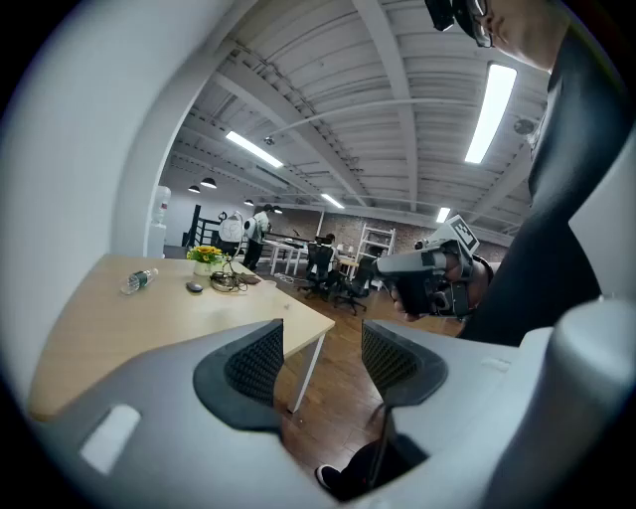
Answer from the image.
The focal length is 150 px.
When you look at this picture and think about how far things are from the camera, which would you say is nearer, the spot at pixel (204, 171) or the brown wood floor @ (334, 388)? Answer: The brown wood floor @ (334, 388)
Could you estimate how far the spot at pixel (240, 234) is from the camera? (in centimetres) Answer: 72cm
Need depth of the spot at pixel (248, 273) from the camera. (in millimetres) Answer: 1017mm
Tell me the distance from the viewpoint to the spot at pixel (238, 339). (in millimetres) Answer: 60mm
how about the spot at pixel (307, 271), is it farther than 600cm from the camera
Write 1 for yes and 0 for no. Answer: 0
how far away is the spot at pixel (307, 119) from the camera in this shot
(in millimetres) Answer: 1604mm
